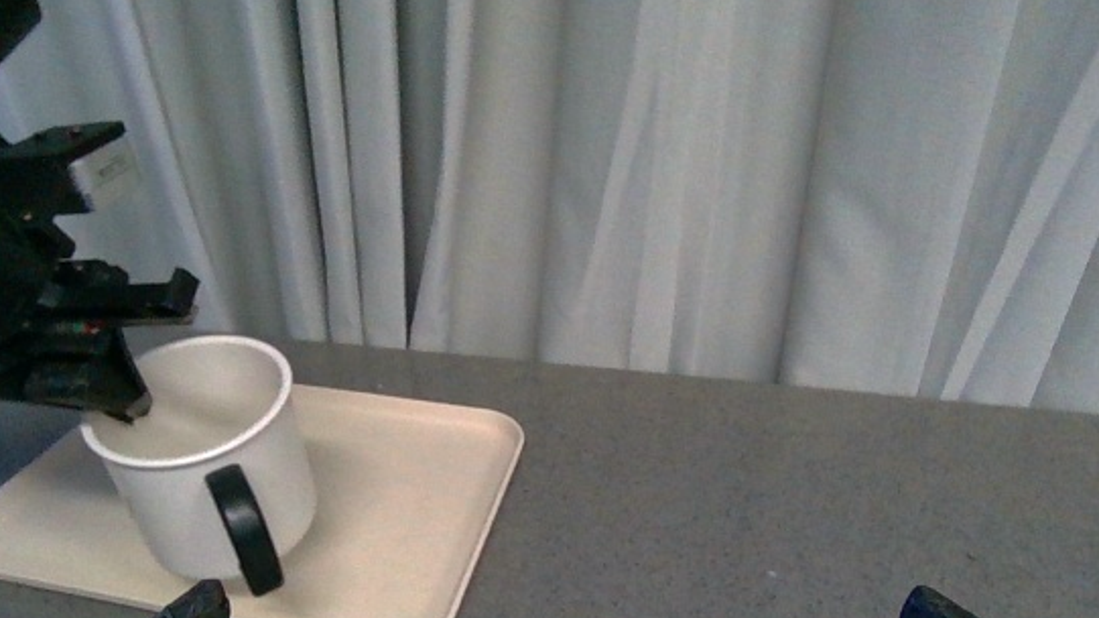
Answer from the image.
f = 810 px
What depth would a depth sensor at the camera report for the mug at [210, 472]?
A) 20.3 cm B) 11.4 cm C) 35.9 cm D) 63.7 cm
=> C) 35.9 cm
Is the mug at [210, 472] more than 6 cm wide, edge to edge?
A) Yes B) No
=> A) Yes
